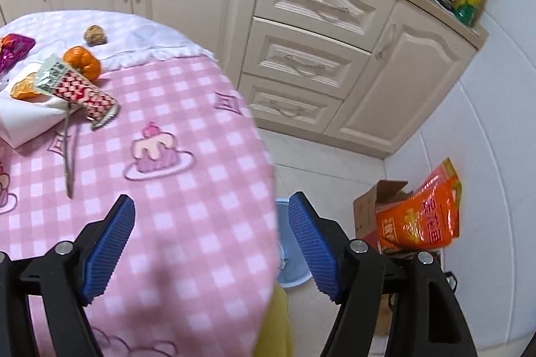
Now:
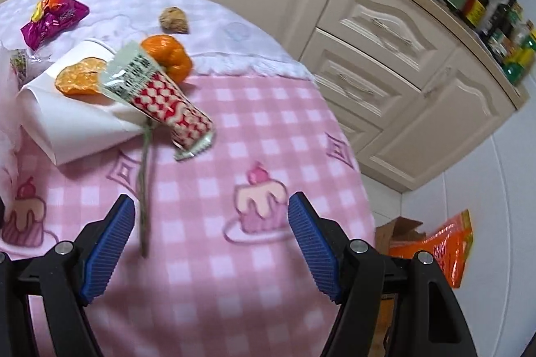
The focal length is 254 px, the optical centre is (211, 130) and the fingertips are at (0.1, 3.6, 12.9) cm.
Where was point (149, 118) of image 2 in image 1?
[69, 103]
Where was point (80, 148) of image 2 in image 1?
[28, 133]
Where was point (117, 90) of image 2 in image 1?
[44, 87]
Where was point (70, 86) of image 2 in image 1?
[19, 93]
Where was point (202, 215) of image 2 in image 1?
[109, 163]
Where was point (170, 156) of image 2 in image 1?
[88, 129]
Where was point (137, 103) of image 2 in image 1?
[57, 93]
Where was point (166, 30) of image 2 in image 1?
[89, 44]
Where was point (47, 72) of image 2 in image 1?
[5, 89]
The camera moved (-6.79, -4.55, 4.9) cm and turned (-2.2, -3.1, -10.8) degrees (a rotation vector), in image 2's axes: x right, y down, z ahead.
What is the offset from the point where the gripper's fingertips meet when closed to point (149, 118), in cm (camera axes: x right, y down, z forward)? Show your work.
In image 1: (69, 103)
Lens distortion: too large to triangulate
Estimated depth: about 15.3 cm
Right of the camera = (x - centre x) * depth / focal length = (149 - 211) * 15.3 / 254 = -3.7 cm
Down from the camera = (y - centre y) * depth / focal length = (118 - 130) * 15.3 / 254 = -0.7 cm
Offset = (right, down, depth) - fingertips = (-3.7, -0.7, 15.3) - (0.1, 3.6, 12.9) = (-3.8, -4.3, 2.4) cm
If I closed now, would that point be between the fingertips? no
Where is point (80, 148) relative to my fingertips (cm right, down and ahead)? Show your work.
In image 1: (28, 133)
Lens distortion: too large to triangulate
Estimated depth: about 13.3 cm
Right of the camera: about -7.6 cm
Down from the camera: about 1.1 cm
Offset = (right, down, depth) - fingertips = (-7.6, 1.1, 13.3) - (0.1, 3.6, 12.9) = (-7.7, -2.5, 0.4) cm
If I closed now, would that point be between the fingertips? no
